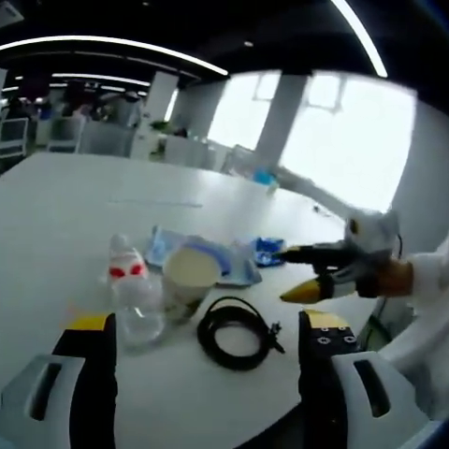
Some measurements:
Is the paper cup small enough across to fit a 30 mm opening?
no

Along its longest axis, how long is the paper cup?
My estimate is 90 mm.

